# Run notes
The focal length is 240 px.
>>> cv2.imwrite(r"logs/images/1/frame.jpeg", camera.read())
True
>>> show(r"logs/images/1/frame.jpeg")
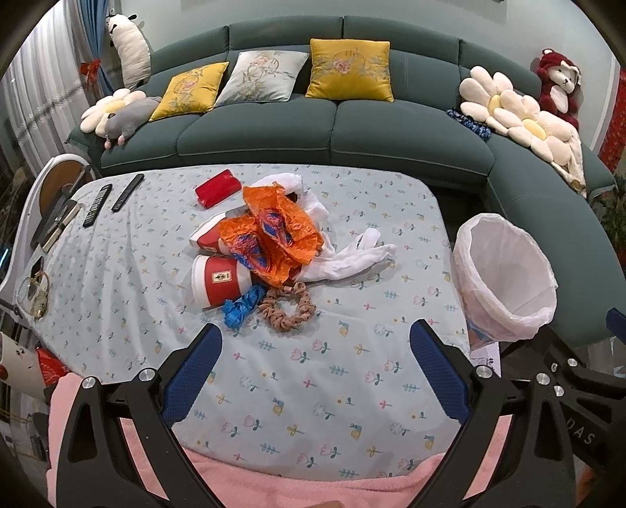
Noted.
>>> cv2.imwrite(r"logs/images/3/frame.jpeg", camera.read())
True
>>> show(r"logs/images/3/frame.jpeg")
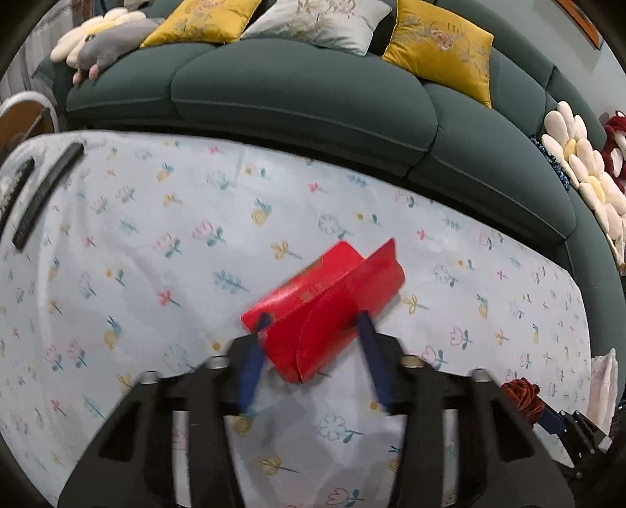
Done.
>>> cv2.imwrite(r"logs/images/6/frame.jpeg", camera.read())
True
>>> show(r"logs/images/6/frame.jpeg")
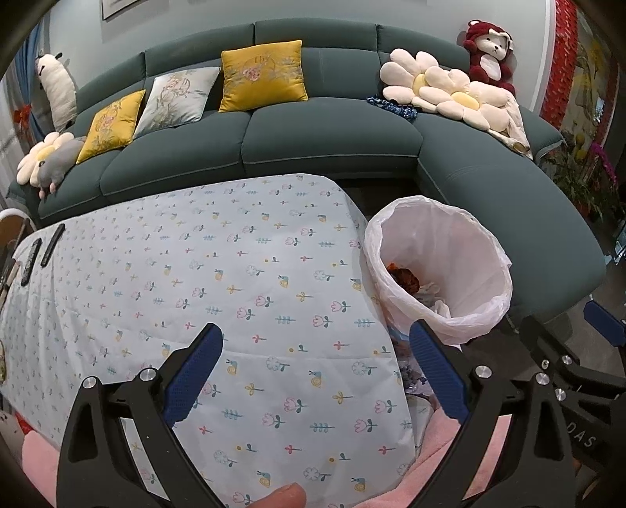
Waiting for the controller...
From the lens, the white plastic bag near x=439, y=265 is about 0.467 metres away.
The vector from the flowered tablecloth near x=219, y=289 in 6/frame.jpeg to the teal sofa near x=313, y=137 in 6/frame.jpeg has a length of 0.669 metres.
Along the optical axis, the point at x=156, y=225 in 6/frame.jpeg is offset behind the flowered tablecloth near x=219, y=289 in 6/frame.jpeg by 0.089 metres.
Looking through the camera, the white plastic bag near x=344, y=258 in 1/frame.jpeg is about 0.352 metres away.
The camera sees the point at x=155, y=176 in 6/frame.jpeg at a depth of 0.759 metres.
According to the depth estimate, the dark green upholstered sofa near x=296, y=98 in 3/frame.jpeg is 0.458 metres from the camera.
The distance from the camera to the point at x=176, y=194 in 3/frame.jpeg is 0.161 metres.
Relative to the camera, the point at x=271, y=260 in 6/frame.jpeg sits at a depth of 0.345 metres.
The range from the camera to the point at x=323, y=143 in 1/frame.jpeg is 0.846 metres.
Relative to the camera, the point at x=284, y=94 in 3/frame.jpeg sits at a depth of 0.455 metres.
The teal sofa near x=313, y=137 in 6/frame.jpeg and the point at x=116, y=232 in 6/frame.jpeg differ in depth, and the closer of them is the point at x=116, y=232 in 6/frame.jpeg.
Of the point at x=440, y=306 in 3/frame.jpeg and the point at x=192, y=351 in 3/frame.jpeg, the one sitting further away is the point at x=440, y=306 in 3/frame.jpeg.
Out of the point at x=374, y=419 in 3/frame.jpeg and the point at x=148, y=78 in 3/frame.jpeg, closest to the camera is the point at x=374, y=419 in 3/frame.jpeg.
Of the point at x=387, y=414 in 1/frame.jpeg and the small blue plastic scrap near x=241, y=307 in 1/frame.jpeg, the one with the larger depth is the small blue plastic scrap near x=241, y=307 in 1/frame.jpeg.
